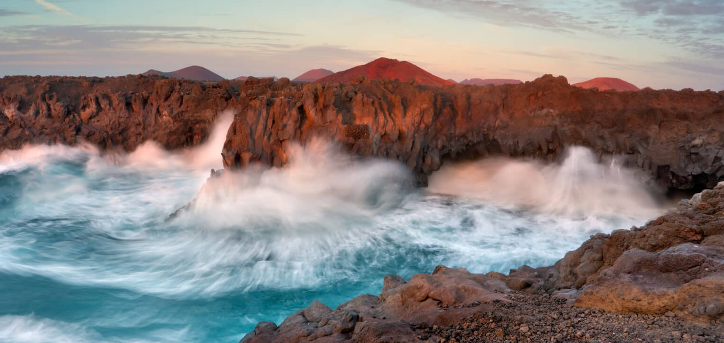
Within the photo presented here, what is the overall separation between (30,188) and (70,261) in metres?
8.82

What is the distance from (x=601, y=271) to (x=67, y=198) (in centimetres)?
1946

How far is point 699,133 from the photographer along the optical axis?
49.7 ft

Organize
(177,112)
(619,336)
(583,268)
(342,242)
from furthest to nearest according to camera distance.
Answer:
(177,112)
(342,242)
(583,268)
(619,336)

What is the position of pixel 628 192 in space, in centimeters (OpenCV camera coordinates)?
(850, 66, 1580)

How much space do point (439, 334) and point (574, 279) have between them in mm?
2472

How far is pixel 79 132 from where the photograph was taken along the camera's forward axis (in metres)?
22.6

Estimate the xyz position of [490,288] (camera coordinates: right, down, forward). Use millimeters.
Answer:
(1553, 1412, 5913)

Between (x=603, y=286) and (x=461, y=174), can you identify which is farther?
(x=461, y=174)

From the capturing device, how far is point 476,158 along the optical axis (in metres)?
18.4

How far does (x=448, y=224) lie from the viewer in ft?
47.9

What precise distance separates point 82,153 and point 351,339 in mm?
22625

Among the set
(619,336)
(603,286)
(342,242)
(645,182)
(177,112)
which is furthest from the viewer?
(177,112)

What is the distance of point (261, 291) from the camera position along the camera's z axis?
1088 centimetres

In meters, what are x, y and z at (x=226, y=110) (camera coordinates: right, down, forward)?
(-6.43, -2.88, 22.70)

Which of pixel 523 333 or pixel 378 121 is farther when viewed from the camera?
pixel 378 121

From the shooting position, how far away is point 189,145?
23.4 m

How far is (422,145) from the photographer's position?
17.0 meters

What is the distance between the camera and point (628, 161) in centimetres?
1607

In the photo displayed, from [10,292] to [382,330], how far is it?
411 inches

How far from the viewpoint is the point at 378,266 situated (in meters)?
12.3

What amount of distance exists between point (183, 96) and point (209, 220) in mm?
10450

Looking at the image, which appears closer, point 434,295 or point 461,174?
point 434,295
